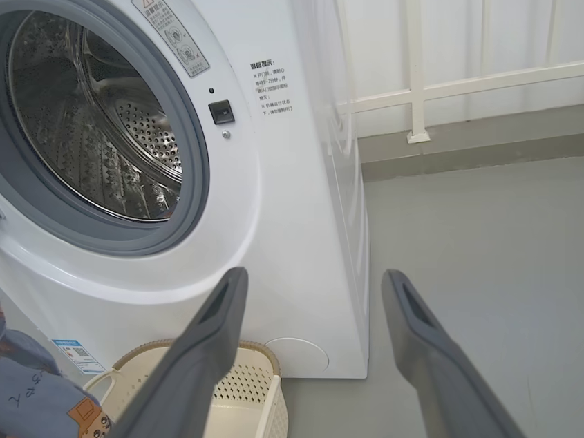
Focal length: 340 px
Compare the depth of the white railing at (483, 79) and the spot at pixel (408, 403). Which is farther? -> The white railing at (483, 79)
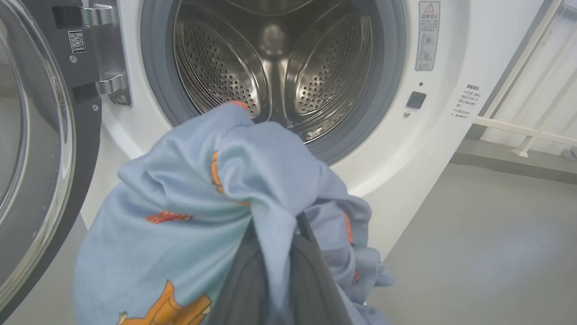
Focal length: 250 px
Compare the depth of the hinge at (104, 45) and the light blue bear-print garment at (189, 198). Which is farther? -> The hinge
